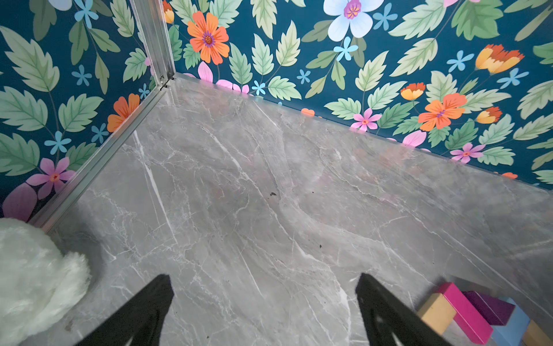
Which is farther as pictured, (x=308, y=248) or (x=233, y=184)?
(x=233, y=184)

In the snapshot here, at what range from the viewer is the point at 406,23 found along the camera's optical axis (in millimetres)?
307

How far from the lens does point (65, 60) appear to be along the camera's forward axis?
0.27 metres

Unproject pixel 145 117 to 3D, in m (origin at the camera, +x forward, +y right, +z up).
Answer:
(0.356, -0.227, 0.096)

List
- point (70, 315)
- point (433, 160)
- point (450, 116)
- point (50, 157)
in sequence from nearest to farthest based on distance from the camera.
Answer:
1. point (70, 315)
2. point (50, 157)
3. point (450, 116)
4. point (433, 160)

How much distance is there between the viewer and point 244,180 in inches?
12.73

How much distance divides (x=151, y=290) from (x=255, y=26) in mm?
411

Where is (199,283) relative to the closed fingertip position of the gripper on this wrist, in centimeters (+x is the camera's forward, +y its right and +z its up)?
(14.1, -8.5, -7.5)

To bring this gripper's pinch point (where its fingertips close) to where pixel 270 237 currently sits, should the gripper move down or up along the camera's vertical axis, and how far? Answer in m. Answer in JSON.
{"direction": "down", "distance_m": 0.036}

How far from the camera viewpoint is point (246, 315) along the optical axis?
0.23 m

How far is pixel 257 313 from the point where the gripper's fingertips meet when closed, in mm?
172

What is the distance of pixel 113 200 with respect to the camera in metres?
0.27

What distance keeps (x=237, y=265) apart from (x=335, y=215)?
0.17 m

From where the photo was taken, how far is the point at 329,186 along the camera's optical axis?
13.64 inches

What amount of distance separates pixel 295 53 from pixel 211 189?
289 mm

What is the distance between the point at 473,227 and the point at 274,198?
37.1cm

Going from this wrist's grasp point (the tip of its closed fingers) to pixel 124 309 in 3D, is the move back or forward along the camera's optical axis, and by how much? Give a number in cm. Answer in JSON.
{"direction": "back", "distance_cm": 2.5}

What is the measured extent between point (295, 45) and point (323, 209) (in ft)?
0.95

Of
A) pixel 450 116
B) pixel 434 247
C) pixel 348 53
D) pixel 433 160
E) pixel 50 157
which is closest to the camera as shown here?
pixel 50 157

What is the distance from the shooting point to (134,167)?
0.30 m

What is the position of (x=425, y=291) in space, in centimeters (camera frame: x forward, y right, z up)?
(27.8, 22.6, -15.9)

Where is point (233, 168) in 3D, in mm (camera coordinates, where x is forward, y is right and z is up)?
(333, -60, 9)

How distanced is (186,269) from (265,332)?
0.12m

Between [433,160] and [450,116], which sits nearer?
[450,116]

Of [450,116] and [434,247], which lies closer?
[434,247]

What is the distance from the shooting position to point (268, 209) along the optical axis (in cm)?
30.3

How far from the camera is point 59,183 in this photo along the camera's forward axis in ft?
1.00
